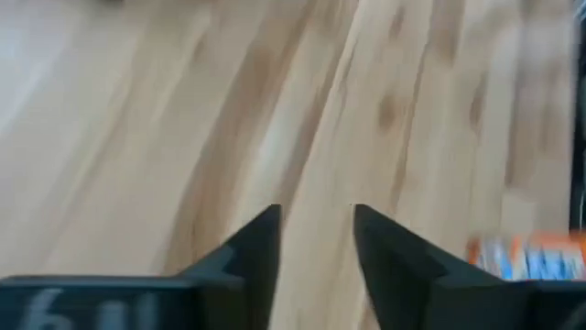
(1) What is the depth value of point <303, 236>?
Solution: 25 centimeters, roughly.
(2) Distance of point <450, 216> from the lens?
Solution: I'd estimate 29 centimeters.
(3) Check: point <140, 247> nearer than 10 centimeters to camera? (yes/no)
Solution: No
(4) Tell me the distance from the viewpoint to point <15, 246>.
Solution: About 20 centimeters from the camera.
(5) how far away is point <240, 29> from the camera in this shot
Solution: Point <240, 29> sits about 29 centimeters away.
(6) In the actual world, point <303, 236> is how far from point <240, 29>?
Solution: Around 20 centimeters, point to point.
